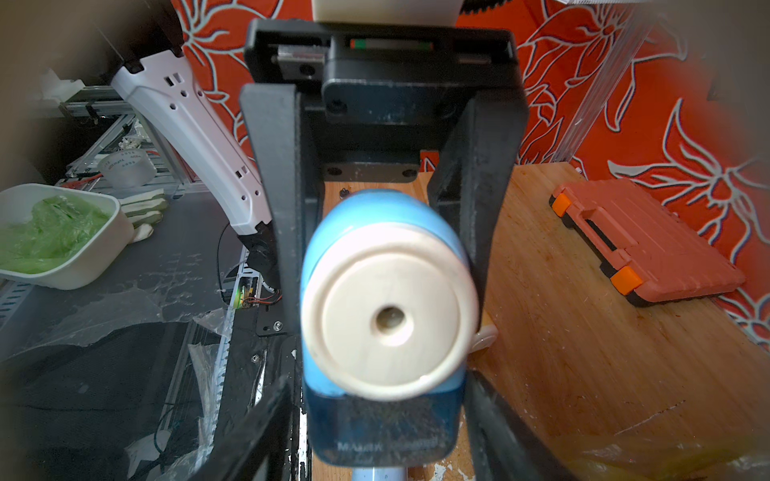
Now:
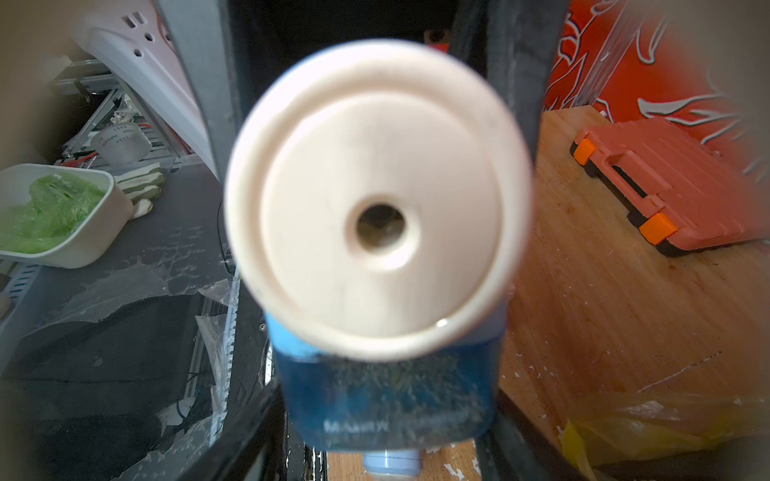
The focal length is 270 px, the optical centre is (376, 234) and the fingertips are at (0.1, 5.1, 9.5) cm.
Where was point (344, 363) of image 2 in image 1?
[356, 401]
